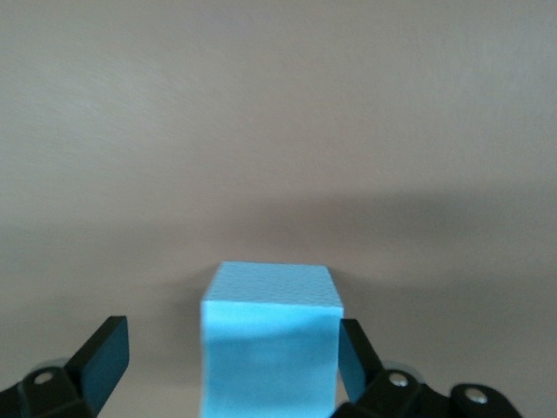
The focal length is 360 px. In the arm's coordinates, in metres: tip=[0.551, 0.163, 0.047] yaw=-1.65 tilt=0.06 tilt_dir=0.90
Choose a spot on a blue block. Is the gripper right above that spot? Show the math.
Blue block: at (271, 315)
Going straight down, the gripper lands at: (237, 326)
Gap right in the image ≈ 0.016 m
Gap up in the image ≈ 0.010 m
Image right, in the arm's axes = (cos(yaw), sin(yaw)) = (cos(-1.65), sin(-1.65)) = (-0.079, -0.997)
Image up, in the arm's axes = (-sin(yaw), cos(yaw)) = (0.997, -0.079)
Move = gap right × image right + gap up × image up = 0.016 × (-0.079, -0.997) + 0.010 × (0.997, -0.079) = (0.009, -0.017) m
Target = tip + move = (0.551, 0.163) + (0.009, -0.017) = (0.560, 0.146) m
Distance to move = √(0.009² + (-0.017)²) = 0.019 m
Lined up (within 0.02 m)? 0.019 < 0.02, so yes
